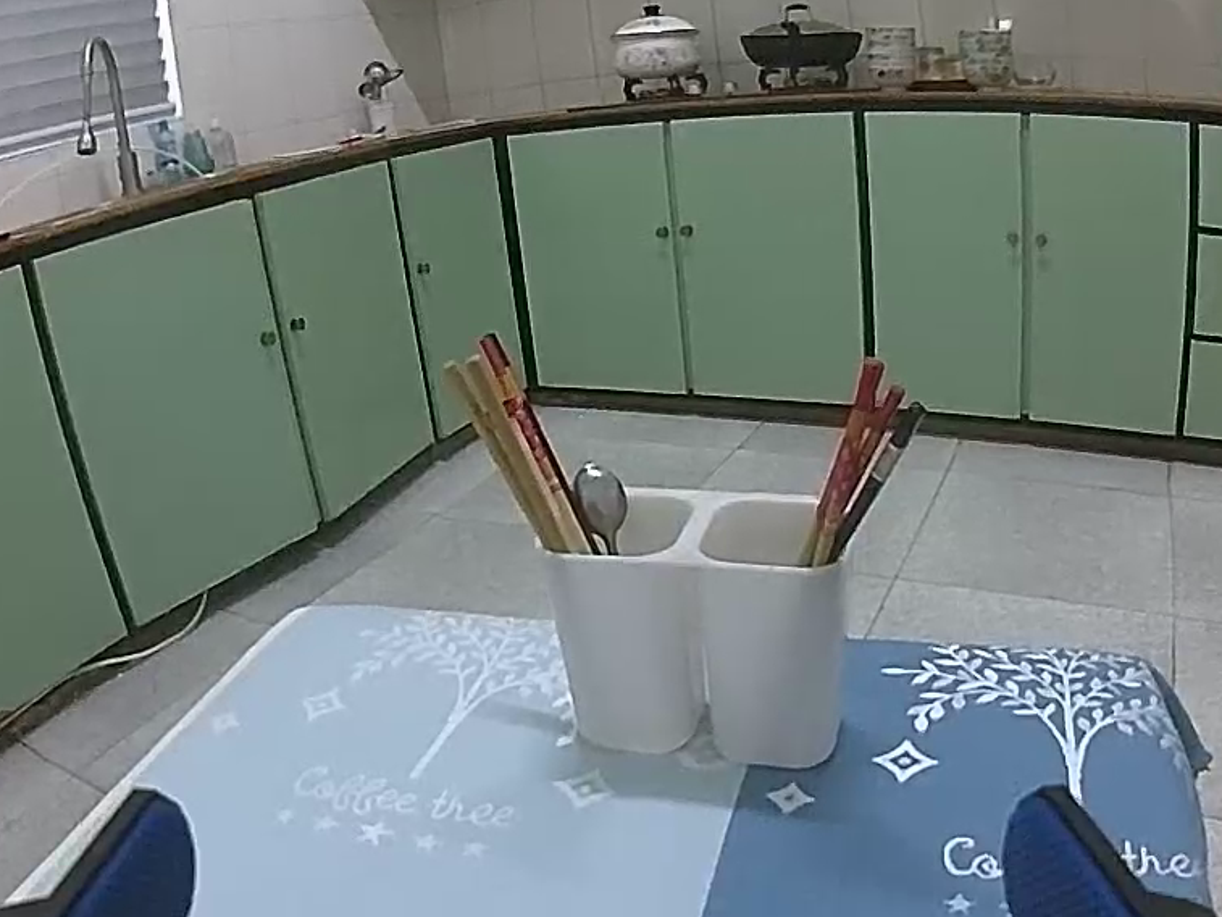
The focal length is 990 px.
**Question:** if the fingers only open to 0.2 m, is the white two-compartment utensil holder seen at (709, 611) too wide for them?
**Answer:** no

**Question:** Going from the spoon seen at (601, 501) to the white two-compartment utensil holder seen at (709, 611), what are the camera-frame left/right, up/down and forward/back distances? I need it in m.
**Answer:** 0.051 m right, then 0.053 m down, then 0.058 m back

